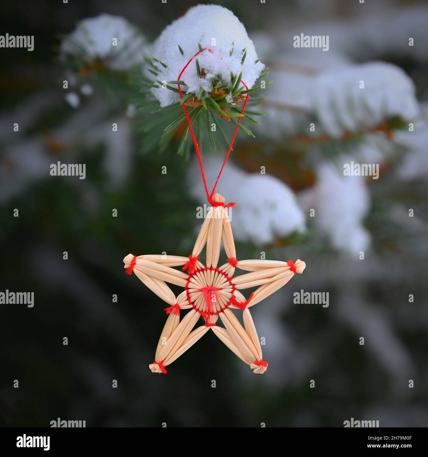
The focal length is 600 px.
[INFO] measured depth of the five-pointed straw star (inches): 9.7
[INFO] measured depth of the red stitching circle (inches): 9.7
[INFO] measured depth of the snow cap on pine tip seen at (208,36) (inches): 8.0
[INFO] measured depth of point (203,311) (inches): 9.8
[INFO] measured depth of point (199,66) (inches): 7.7
